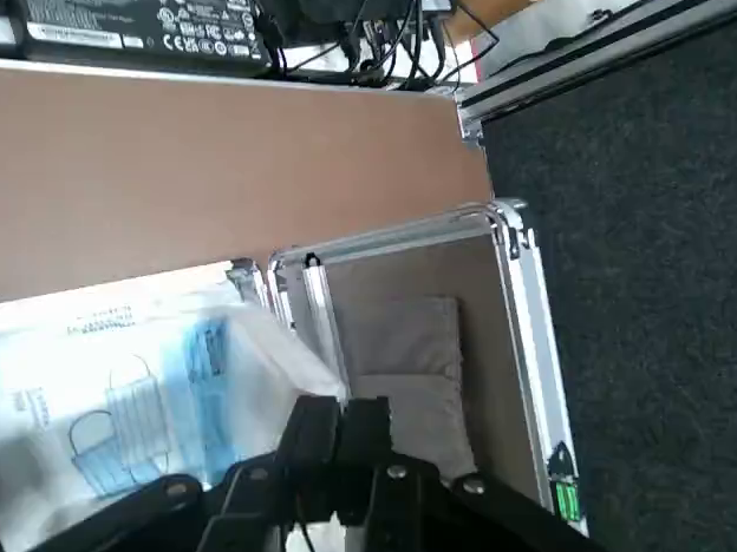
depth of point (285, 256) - 28.6 cm.
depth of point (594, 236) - 63.9 cm.
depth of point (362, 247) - 26.6 cm.
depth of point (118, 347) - 24.6 cm.
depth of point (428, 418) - 25.3 cm.
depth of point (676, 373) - 58.7 cm.
